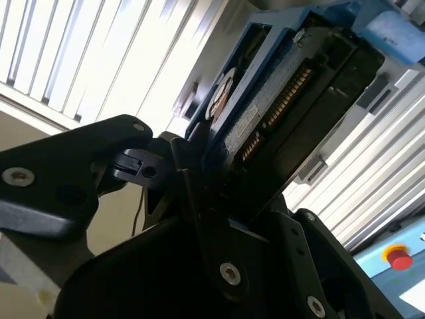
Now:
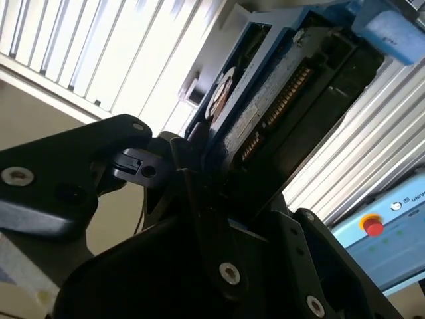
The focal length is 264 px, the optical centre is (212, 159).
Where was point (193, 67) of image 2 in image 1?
[191, 76]
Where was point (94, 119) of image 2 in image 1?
hidden
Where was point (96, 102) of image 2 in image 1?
[76, 117]
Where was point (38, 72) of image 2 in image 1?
[5, 83]
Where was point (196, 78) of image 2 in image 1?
[194, 91]
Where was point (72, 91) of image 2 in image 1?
[46, 104]
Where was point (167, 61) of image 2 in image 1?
[159, 70]
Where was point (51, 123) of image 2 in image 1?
[25, 141]
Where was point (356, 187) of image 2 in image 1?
[378, 212]
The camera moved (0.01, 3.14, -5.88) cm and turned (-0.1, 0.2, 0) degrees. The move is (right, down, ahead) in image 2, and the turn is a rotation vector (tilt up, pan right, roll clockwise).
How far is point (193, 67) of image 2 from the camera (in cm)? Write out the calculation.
Match in image 1: (191, 76)
Lens distortion: small
With the camera's turn undone = (191, 76) rotated by (0.1, -0.2, 0) degrees = (190, 75)
Shift in y = 75 - 67 = 8 px, too small to triangulate
Depth by eye ≈ 35.5 cm
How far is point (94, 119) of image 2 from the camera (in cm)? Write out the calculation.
Match in image 1: hidden, so can't triangulate
Depth by eye ≈ 39.2 cm
